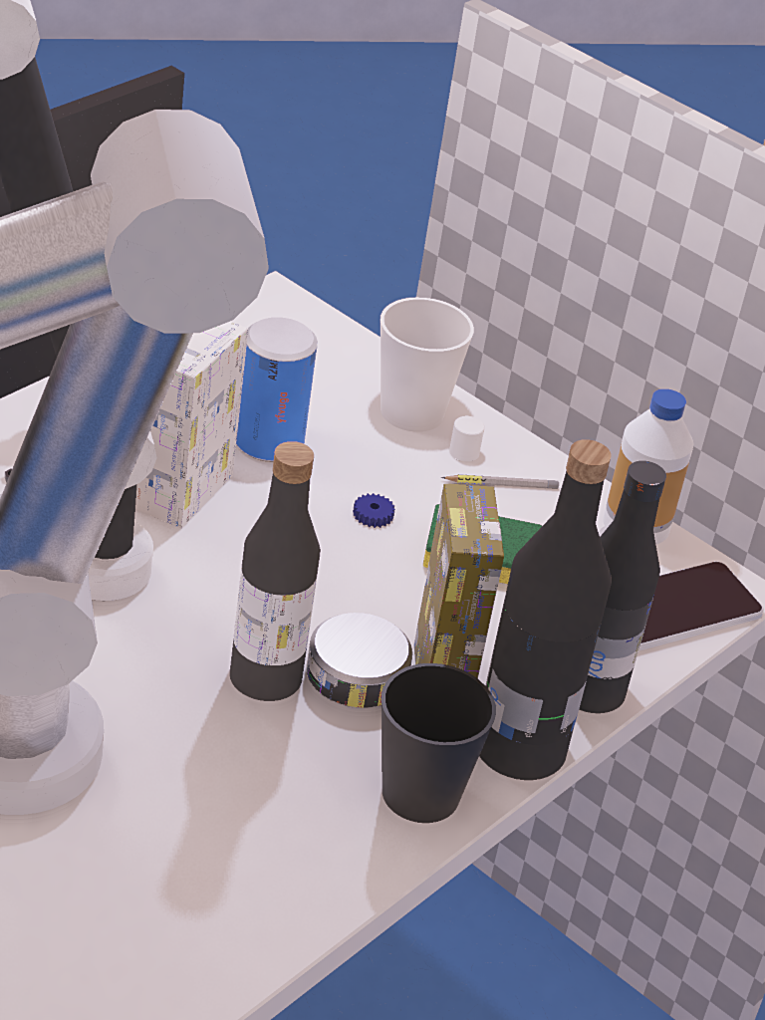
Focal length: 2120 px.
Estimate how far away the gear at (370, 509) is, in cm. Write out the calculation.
Real size ≈ 3.6 cm
Opposite edges: (354, 507), (393, 513)
Size in pixels = sqrt((393 - 354)^2 + (513 - 507)^2) = 39 px
Depth = focal length * real size / size in pixels = 2120 * 3.6 / 39 = 195.7 cm
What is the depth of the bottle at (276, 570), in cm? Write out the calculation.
Real size ≈ 6.0 cm
Opposite edges: (241, 566), (317, 576)
Size in pixels = sqrt((317 - 241)^2 + (576 - 566)^2) = 77 px
Depth = focal length * real size / size in pixels = 2120 * 6.0 / 77 = 165.2 cm
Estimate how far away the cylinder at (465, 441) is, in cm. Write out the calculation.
Real size ≈ 4.1 cm
Opposite edges: (462, 460), (471, 417)
Size in pixels = sqrt((471 - 462)^2 + (460 - 417)^2) = 44 px
Depth = focal length * real size / size in pixels = 2120 * 4.1 / 44 = 197.5 cm
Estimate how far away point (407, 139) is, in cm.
435.3
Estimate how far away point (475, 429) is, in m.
1.98
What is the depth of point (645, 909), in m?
2.64
